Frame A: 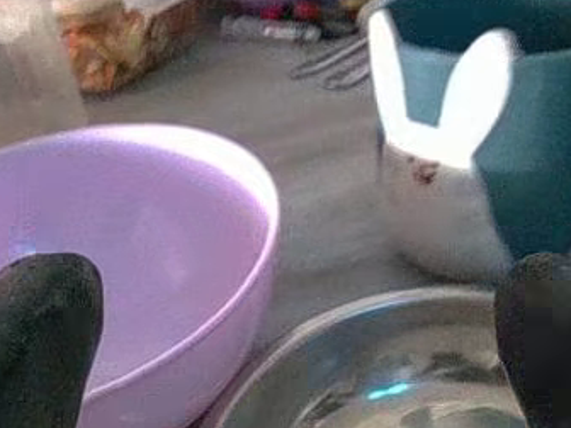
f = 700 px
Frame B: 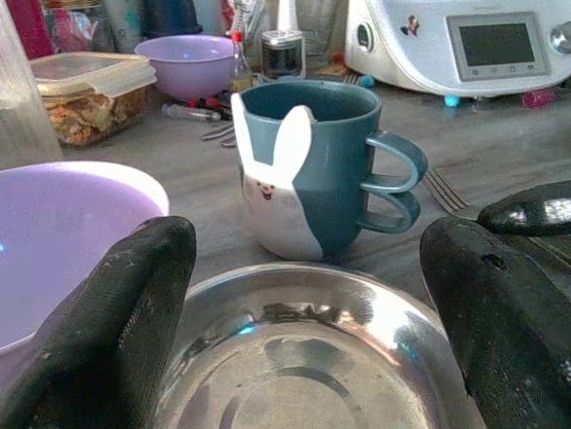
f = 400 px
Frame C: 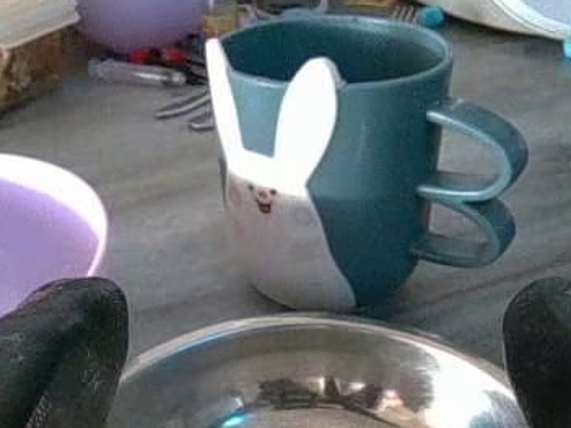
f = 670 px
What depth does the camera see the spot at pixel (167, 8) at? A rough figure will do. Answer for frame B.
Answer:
56 centimetres
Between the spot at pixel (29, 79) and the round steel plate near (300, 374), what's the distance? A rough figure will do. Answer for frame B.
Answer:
28 centimetres
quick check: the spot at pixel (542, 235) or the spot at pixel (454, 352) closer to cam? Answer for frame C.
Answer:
the spot at pixel (454, 352)
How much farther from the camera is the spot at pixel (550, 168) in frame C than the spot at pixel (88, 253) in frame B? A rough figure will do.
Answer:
13 centimetres
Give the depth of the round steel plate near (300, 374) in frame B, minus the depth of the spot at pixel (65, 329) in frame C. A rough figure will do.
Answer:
10 centimetres
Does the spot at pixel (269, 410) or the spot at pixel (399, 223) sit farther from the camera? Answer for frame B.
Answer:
the spot at pixel (399, 223)
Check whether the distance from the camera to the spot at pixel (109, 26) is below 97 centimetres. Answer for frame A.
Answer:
yes
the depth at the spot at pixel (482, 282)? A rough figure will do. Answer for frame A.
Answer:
24 centimetres
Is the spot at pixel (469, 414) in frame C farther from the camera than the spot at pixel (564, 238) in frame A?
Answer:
no
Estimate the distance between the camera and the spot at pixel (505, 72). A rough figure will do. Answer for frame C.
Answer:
47 centimetres
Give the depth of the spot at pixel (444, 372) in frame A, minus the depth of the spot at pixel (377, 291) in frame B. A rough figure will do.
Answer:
3 centimetres
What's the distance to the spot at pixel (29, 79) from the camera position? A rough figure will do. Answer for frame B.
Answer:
29 centimetres
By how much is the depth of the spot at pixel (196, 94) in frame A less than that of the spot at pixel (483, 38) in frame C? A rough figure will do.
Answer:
11 centimetres
